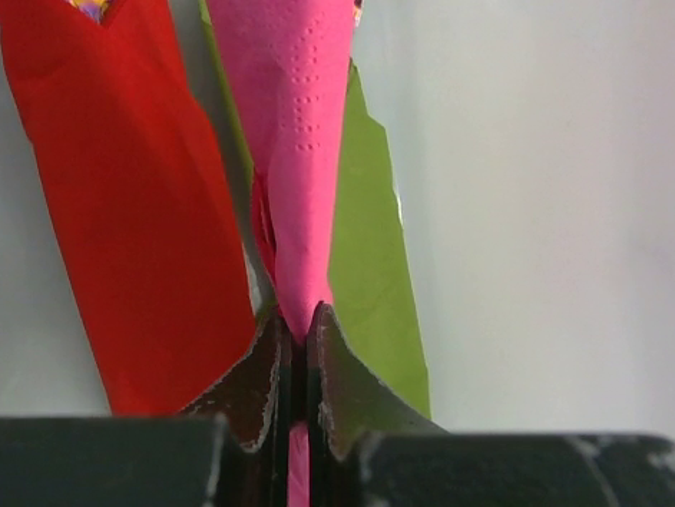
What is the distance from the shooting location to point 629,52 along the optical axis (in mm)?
314

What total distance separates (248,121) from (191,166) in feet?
0.20

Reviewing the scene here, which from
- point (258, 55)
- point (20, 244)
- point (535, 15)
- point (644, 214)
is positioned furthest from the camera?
point (644, 214)

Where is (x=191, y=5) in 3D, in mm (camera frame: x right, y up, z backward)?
(-47, 79, -175)

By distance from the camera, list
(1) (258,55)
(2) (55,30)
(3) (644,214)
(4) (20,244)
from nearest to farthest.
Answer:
(1) (258,55)
(2) (55,30)
(4) (20,244)
(3) (644,214)

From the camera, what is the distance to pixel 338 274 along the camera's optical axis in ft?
0.65

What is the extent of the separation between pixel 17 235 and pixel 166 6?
0.263ft

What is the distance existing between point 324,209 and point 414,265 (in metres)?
0.14

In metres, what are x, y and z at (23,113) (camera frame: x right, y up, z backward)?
(-0.082, 0.037, -0.142)

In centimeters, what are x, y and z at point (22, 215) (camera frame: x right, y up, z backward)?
(-9.2, 1.1, -15.9)

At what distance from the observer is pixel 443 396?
0.27 metres

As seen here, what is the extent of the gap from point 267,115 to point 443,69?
0.16 m

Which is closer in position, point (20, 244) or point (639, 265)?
point (20, 244)

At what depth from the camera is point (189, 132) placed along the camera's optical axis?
0.16 m

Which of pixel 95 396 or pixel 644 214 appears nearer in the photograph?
pixel 95 396

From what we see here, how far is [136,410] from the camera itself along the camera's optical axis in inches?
6.73

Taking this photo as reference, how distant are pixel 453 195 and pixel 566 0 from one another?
0.12m

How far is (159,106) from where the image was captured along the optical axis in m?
0.15

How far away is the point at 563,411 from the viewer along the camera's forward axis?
0.32 metres

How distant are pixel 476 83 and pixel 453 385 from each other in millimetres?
140

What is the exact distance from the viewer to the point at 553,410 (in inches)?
12.43

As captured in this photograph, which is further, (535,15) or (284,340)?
(535,15)

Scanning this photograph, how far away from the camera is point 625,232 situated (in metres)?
0.33
